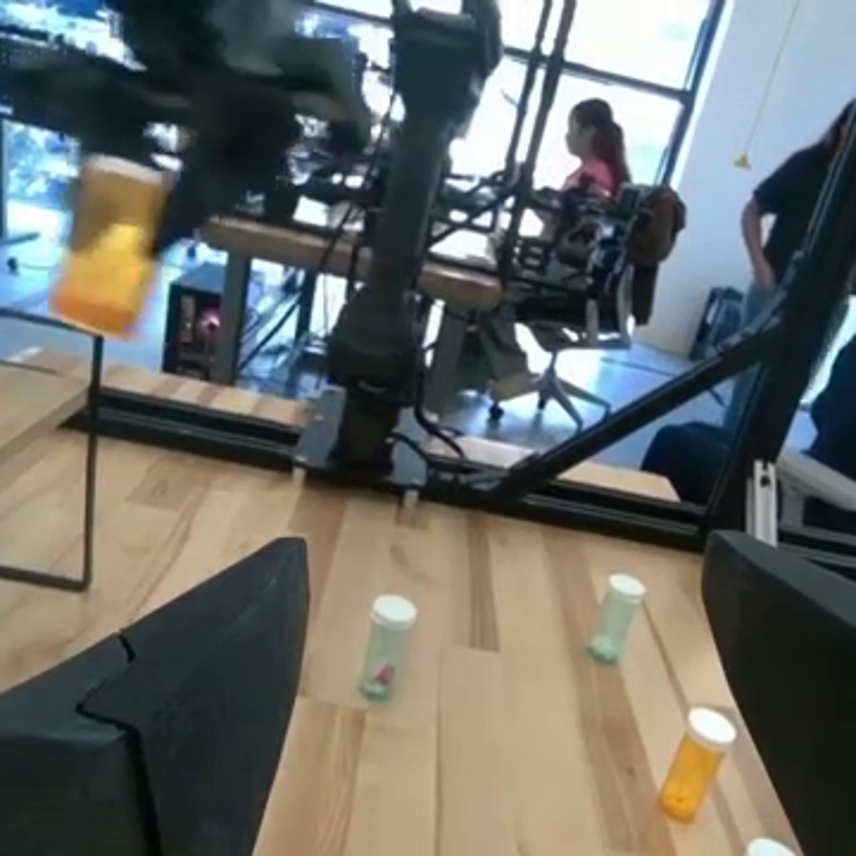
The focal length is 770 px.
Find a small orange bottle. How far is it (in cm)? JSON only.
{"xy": [124, 189], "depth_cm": 31.5}
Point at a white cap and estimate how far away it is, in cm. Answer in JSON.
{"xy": [393, 614], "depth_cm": 45.5}
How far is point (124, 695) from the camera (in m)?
0.06
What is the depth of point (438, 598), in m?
0.59
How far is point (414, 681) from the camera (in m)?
0.50
